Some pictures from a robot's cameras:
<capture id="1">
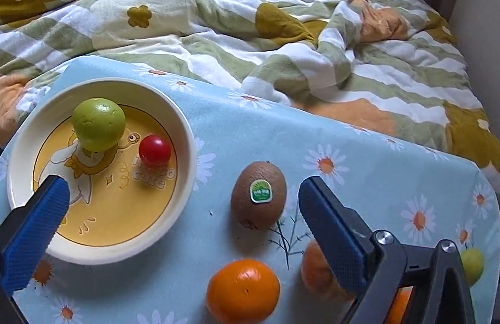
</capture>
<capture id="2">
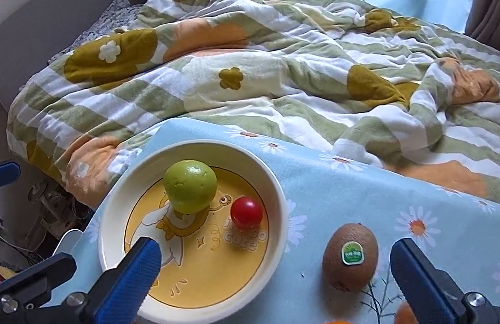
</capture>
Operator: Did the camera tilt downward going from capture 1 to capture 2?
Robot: no
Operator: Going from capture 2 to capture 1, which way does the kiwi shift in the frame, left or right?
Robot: left
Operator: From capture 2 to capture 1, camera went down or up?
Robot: down
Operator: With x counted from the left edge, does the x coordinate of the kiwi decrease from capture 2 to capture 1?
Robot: yes
